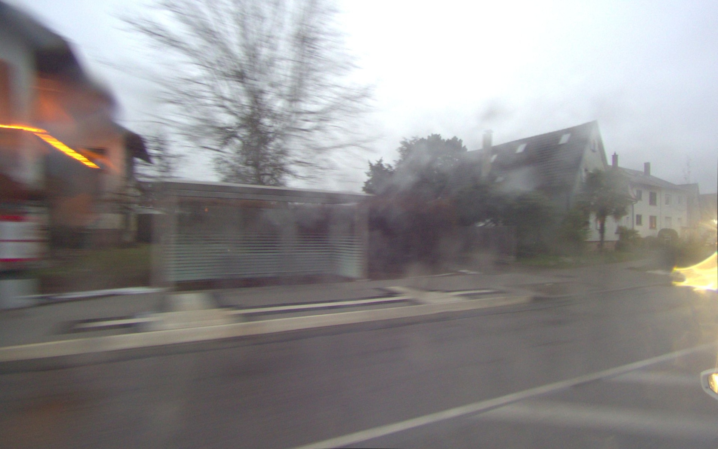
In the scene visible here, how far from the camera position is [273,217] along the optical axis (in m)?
11.4

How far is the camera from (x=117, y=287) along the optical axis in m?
8.98

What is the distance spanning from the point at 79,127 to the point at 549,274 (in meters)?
23.2

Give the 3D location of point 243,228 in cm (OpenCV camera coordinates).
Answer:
(-369, 4, 1144)

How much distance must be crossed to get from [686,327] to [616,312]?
131cm

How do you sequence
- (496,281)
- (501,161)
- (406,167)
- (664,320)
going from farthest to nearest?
(406,167)
(501,161)
(496,281)
(664,320)

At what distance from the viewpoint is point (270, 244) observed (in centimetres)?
1173

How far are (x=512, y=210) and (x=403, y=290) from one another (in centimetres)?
1190

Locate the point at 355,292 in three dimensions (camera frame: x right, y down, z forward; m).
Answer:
(-0.16, 1.51, 8.95)

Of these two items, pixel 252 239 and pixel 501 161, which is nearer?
pixel 252 239

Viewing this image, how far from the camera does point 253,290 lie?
9.02m

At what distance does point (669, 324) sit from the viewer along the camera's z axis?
21.1 feet

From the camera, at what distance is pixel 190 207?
9.92 m

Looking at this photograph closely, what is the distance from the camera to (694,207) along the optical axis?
18788mm

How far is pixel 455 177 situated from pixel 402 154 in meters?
16.2

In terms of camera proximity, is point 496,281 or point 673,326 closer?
point 673,326

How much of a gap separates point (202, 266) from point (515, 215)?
15.3 m

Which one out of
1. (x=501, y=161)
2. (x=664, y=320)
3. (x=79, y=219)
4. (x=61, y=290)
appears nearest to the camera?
(x=664, y=320)

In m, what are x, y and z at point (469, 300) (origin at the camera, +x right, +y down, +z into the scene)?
(2.42, 1.57, 8.27)

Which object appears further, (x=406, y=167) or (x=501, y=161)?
(x=406, y=167)

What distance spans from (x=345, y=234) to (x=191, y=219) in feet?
17.0

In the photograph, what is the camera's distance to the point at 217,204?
11.0 metres

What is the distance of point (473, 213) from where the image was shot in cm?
2105
